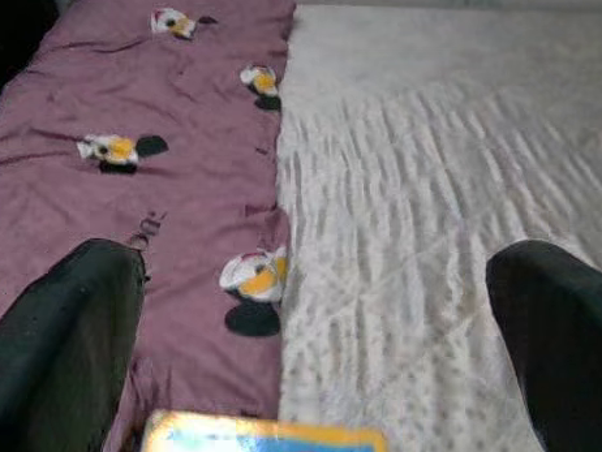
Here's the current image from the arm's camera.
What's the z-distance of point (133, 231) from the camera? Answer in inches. 24.0 in
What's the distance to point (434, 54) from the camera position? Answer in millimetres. 1084 mm
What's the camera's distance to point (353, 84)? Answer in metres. 0.968 m
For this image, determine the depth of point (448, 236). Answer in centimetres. 65.3 cm
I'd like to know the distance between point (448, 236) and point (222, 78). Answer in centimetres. 47.4 cm
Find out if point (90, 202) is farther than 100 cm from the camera no
